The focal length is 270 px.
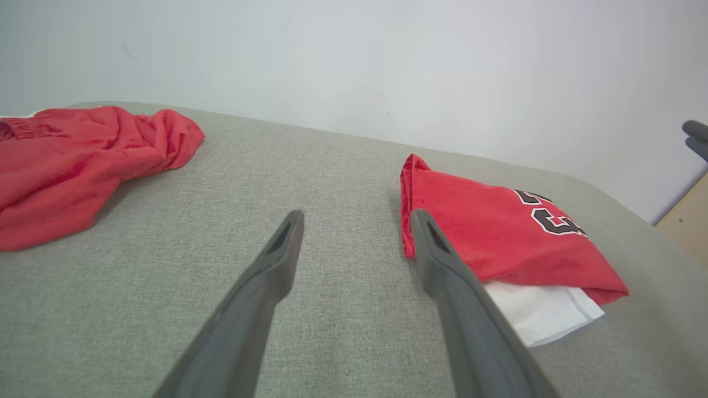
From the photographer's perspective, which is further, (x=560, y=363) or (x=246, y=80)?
(x=246, y=80)

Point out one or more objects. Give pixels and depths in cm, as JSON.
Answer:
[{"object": "crumpled garment", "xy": [82, 155], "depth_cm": 18.7}, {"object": "jersey", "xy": [487, 232], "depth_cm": 24.1}]

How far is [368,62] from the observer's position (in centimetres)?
59.0

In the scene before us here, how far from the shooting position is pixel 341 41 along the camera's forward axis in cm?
56.3

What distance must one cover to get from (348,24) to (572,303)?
1.964 ft

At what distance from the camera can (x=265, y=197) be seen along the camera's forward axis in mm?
256

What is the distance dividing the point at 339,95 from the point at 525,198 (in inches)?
18.67

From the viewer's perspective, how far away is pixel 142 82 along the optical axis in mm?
567

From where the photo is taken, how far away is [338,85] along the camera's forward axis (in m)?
0.612

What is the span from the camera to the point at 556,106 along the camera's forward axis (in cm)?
68.7

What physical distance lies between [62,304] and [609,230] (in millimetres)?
623

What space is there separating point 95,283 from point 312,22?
57.5cm

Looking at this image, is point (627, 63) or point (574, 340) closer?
point (574, 340)

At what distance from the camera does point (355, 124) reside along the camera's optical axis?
666 mm

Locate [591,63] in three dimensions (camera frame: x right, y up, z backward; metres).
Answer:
(0.581, 0.362, -0.632)

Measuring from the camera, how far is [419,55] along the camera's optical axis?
1.946 ft

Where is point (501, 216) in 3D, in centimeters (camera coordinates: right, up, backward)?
(14.1, -0.6, -25.8)
